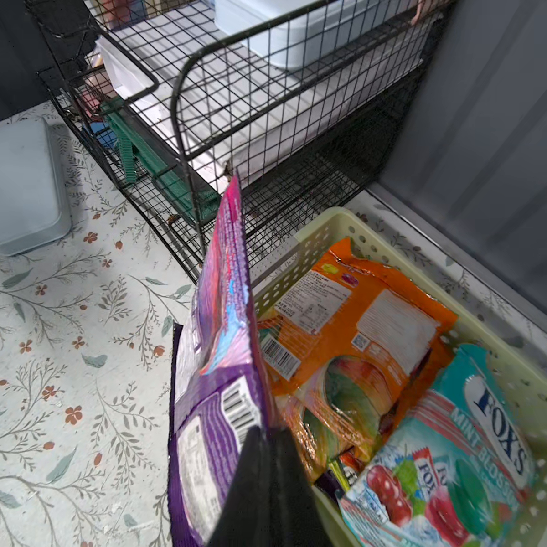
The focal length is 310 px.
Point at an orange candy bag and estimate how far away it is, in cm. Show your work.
Pixel: (348, 333)
Opposite edges: (303, 404), (399, 271)
Apparent size = sqrt((399 - 303)**2 + (404 - 271)**2) = 164 px
Physical size ~ 14.7 cm
Depth = focal length * physical size / apparent size = 310 * 14.7 / 164 = 27.8 cm
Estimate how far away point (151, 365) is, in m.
0.323
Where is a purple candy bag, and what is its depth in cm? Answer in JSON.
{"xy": [220, 392], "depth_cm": 11.2}
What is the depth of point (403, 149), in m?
0.408
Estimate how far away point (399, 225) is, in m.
0.408
